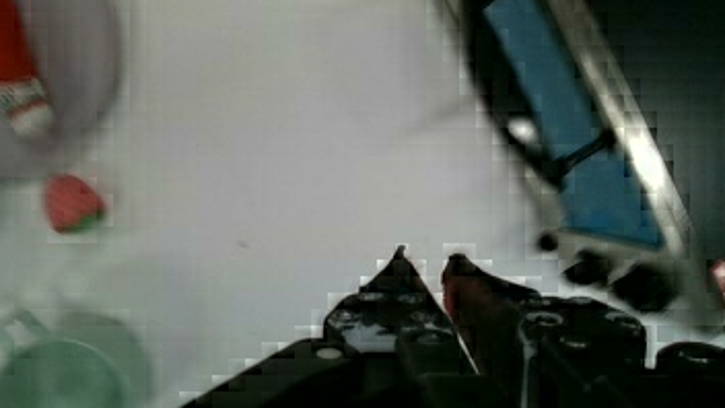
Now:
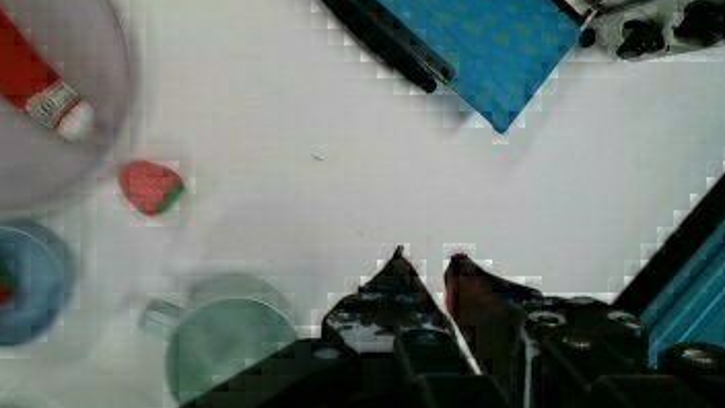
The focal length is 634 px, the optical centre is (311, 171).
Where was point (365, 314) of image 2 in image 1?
on the gripper
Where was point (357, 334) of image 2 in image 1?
on the gripper
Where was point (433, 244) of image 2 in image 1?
[474, 167]
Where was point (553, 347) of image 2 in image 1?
on the gripper
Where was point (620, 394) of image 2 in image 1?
on the gripper
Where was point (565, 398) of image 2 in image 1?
on the gripper
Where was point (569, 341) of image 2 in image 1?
on the gripper
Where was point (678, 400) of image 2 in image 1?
on the gripper
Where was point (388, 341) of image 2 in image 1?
on the gripper
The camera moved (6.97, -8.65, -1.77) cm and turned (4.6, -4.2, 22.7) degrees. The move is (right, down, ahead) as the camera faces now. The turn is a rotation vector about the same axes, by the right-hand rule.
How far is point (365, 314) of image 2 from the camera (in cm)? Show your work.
Same point in image 1: it moves with the camera, so can't triangulate
Depth ≈ 12.9 cm
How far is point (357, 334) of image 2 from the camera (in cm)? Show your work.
Same point in image 1: it moves with the camera, so can't triangulate
Depth ≈ 11.6 cm
